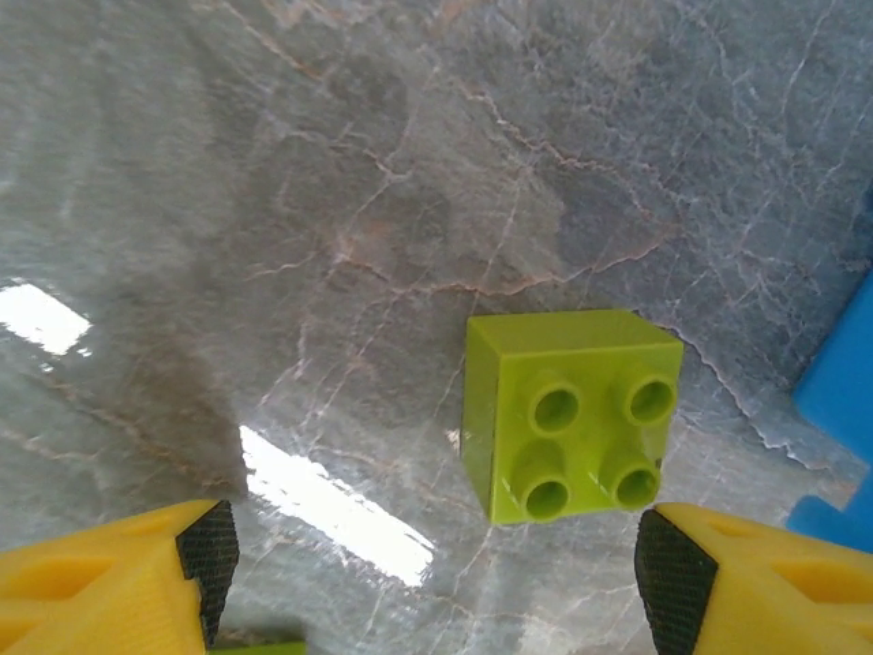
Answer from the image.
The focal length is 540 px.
Can the hand, opened 8cm, get around the lime green square lego at (570,392)? Yes or no? Answer: Yes.
For this image, determine the depth of the lime green square lego at (570,392). Answer: 8.3cm.
